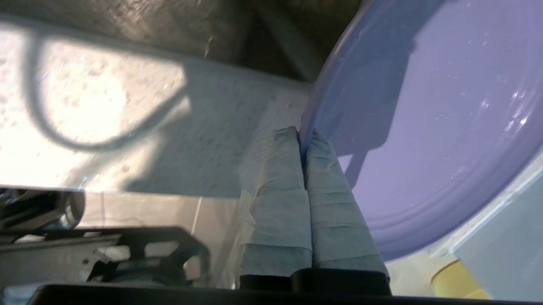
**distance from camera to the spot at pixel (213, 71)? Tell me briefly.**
Somewhere near 0.158 m.

